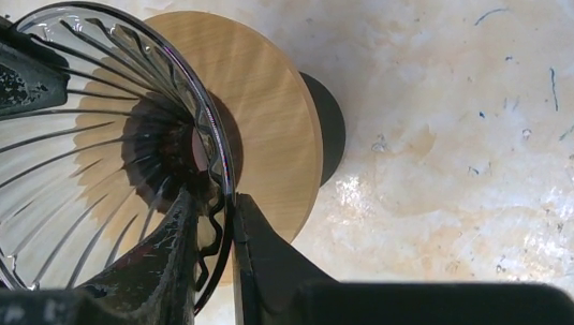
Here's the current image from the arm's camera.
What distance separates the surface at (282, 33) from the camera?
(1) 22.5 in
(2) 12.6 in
2
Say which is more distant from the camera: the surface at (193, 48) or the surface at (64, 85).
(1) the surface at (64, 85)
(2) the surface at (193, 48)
2
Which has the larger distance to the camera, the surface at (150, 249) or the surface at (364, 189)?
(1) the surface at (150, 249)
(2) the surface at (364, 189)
2
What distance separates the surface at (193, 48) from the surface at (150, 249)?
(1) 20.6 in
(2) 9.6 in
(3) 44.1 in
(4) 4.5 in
4
